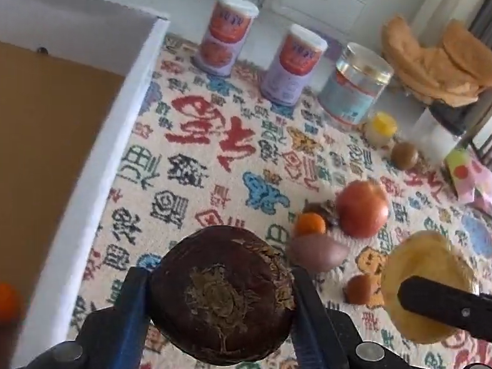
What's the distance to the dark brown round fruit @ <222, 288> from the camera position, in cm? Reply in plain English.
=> The distance between the lens and the dark brown round fruit @ <222, 288> is 10.6 cm.
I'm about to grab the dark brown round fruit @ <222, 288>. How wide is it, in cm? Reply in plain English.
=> The true width of the dark brown round fruit @ <222, 288> is 4.3 cm.
